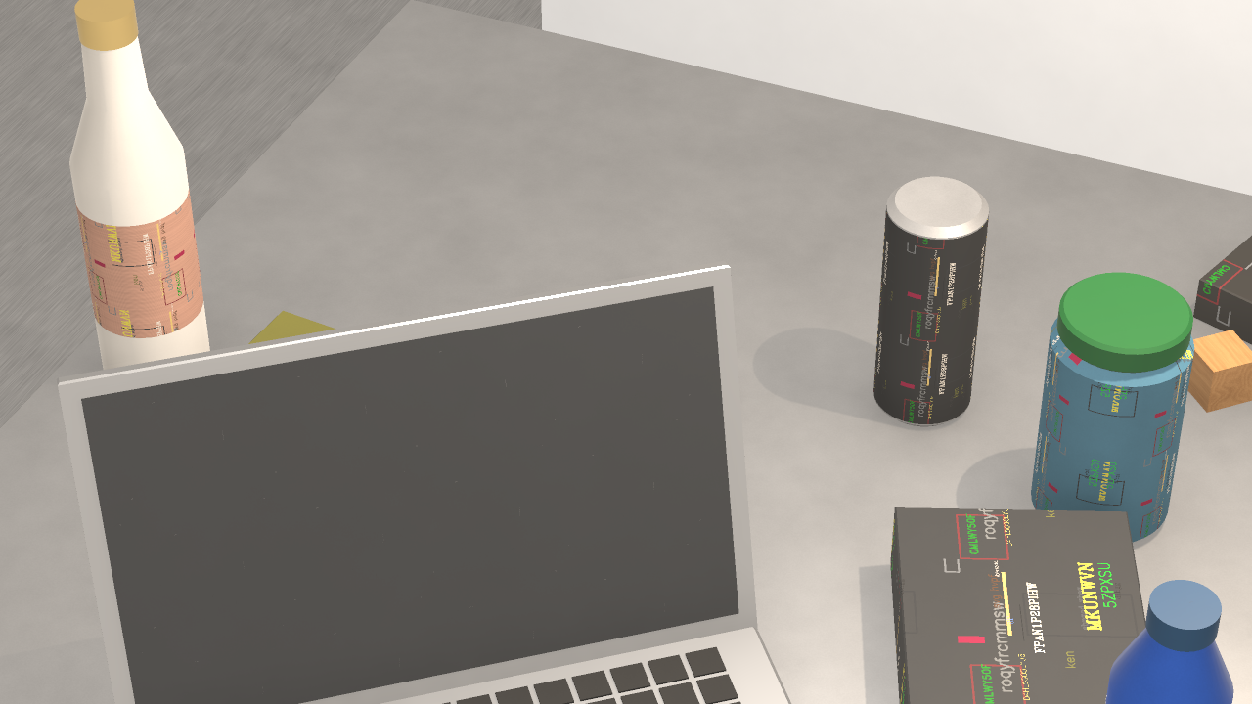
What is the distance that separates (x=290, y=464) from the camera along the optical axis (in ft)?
4.003

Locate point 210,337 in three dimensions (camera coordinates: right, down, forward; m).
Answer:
(-0.235, -0.008, 1.514)

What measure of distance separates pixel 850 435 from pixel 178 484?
401 millimetres

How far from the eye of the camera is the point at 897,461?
1429 millimetres

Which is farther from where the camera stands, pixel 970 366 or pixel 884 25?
pixel 884 25

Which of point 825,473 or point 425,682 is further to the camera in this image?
point 825,473

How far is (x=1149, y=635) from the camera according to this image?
1130mm

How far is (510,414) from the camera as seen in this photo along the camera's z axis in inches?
48.82

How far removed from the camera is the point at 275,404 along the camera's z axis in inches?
47.55

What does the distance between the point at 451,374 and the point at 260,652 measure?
0.527 ft

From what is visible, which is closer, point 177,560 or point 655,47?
point 177,560

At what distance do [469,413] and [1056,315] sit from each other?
435 millimetres

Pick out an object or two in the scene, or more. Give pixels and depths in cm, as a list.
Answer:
- jar (1114, 399): 130.8 cm
- bottle (133, 201): 139.4 cm

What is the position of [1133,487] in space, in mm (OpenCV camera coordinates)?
(255, 68, 1344)

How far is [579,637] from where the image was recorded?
1290mm

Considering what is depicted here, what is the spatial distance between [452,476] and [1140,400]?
340 millimetres

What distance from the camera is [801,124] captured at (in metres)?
1.679

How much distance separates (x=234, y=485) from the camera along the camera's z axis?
1.216 metres
